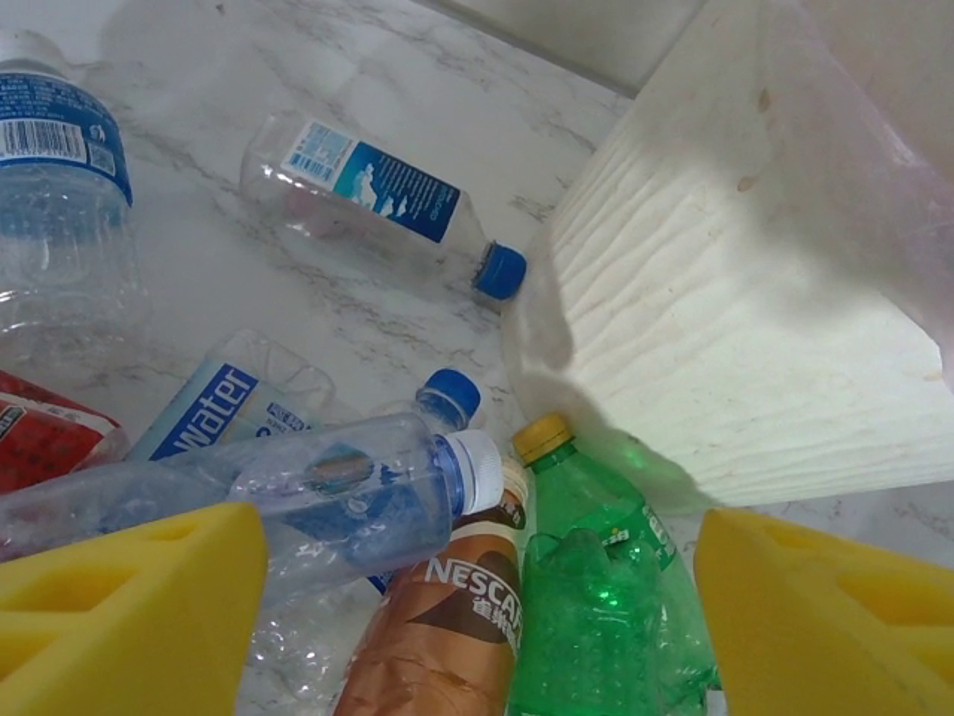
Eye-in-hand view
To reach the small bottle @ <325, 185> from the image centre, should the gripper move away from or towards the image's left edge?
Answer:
towards
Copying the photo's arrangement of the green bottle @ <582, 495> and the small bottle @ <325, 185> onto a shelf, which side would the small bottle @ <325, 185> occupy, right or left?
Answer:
left
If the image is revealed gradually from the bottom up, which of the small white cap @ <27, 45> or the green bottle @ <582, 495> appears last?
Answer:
the small white cap
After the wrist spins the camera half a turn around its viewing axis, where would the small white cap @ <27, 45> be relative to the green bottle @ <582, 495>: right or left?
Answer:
right
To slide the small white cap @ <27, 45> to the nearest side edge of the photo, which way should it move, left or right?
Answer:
left
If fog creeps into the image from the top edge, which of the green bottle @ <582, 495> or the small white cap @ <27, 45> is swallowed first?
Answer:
the small white cap
